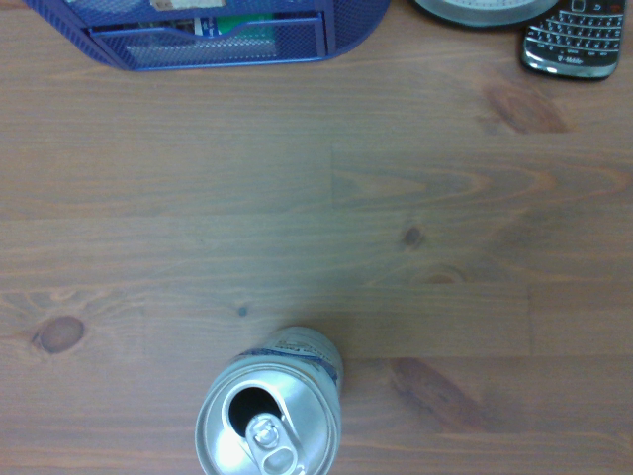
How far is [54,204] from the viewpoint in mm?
378

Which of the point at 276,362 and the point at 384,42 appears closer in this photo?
the point at 276,362

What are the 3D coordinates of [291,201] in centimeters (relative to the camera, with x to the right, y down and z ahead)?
(-1.6, -2.4, 37.4)

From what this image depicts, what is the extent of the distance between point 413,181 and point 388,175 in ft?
0.053

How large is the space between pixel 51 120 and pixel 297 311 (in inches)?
7.74

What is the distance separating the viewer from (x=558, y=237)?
368 mm

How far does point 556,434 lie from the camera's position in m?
0.362

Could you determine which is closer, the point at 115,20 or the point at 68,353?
the point at 115,20

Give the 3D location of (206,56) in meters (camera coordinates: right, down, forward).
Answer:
(-0.067, -0.111, 0.369)

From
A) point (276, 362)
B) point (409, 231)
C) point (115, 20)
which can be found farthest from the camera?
point (409, 231)

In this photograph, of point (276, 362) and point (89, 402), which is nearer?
point (276, 362)

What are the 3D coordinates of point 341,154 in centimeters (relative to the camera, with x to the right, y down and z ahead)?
(1.6, -5.3, 37.4)

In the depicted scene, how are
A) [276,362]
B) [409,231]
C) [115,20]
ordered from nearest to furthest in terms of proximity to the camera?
[276,362]
[115,20]
[409,231]

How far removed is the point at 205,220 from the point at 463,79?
183mm

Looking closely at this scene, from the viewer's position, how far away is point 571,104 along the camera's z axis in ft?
1.220

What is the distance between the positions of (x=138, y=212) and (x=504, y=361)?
243 mm

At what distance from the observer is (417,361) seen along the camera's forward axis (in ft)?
1.205

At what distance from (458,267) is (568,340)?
3.09 inches

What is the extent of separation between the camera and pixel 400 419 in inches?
14.41

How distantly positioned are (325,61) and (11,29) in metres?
0.203

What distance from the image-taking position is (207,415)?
231mm

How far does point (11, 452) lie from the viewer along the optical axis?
37.1cm

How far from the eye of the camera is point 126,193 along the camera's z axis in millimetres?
377
